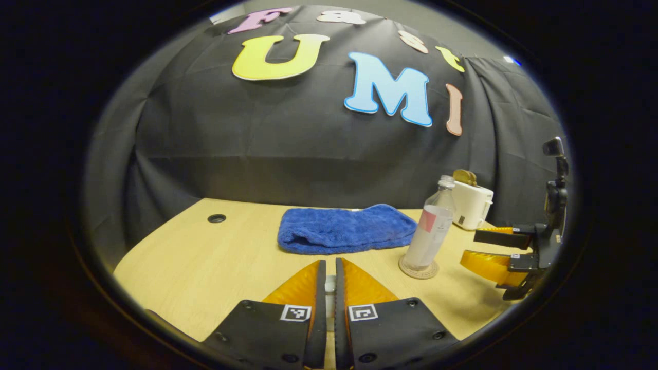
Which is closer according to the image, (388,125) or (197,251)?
(197,251)

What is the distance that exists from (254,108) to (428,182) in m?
0.765

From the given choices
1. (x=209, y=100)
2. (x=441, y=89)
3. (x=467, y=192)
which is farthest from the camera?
(x=441, y=89)

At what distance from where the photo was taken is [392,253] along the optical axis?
1.105ft

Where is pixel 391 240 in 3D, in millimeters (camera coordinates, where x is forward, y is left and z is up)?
(367, -155, -140)

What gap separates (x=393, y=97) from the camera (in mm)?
487

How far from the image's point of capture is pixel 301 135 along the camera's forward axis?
1.616 ft

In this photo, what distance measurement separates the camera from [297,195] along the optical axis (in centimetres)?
56.3

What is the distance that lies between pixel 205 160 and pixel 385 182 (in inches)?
26.23

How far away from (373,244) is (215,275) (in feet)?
1.130

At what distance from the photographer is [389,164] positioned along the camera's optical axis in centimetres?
57.9

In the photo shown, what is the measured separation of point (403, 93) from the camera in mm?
483

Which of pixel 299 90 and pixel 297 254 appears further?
pixel 299 90

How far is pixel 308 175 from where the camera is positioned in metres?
0.543

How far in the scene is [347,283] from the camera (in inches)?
3.49

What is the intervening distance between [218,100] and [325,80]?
37.1 cm

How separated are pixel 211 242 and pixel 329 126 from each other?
51.0 centimetres

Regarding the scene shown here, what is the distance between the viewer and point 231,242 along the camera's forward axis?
318mm

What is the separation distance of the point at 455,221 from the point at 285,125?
0.721 m

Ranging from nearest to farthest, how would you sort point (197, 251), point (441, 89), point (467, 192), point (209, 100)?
point (197, 251) < point (209, 100) < point (467, 192) < point (441, 89)

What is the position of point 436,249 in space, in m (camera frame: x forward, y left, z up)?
(0.245, -0.205, -0.128)

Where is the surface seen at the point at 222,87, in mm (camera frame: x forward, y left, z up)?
(361, 356, 395)
